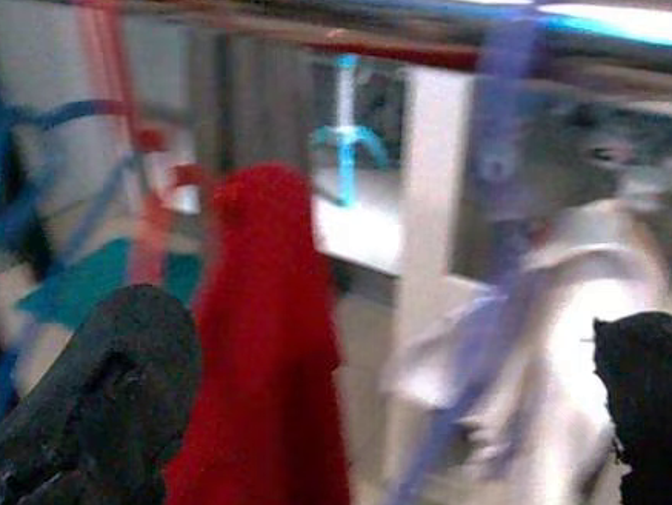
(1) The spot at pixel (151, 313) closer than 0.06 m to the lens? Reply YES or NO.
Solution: NO.
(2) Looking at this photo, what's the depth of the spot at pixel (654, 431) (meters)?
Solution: 0.085 m.
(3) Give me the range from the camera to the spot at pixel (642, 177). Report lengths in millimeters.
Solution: 670 mm.
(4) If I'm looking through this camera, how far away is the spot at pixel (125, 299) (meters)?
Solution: 0.092 m.
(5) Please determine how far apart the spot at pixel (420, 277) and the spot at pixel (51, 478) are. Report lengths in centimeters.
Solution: 72.4 cm.
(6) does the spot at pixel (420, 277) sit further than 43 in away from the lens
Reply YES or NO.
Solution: NO.
